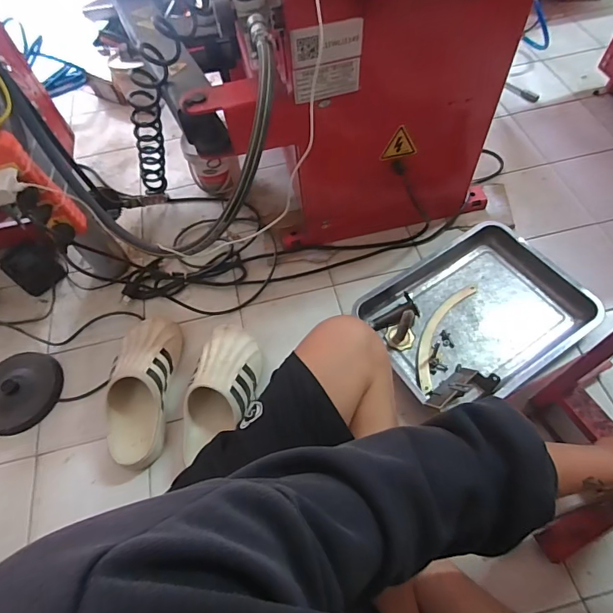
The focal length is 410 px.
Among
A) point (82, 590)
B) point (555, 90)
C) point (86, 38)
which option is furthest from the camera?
point (86, 38)

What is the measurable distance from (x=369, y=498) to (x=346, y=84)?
1.870 feet

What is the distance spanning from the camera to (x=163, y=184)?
965 millimetres

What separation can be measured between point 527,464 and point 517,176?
31.81 inches

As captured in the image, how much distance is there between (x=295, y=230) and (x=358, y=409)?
47.6 cm

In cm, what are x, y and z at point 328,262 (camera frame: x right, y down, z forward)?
(5.0, -9.5, 87.9)

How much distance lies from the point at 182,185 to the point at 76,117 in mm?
521

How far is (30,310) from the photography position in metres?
0.870

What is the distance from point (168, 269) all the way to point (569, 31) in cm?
132.1

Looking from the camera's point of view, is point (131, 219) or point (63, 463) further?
point (131, 219)

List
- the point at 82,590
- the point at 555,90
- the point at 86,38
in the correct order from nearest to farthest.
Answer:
the point at 82,590 < the point at 555,90 < the point at 86,38

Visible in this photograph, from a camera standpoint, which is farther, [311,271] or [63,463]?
[311,271]

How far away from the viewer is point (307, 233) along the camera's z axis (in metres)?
0.894

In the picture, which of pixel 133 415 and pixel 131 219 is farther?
pixel 131 219

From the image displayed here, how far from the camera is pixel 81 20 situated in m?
1.311

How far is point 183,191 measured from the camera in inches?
39.97

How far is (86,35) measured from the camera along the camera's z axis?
128.1 centimetres

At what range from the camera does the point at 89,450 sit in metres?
0.714

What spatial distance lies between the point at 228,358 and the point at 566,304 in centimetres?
64.0

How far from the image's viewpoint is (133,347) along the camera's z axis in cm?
72.6

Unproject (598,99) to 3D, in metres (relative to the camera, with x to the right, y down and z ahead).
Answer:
(0.740, -0.523, 1.022)

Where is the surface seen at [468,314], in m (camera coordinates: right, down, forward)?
(0.318, 0.016, 0.793)

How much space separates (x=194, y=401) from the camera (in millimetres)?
669
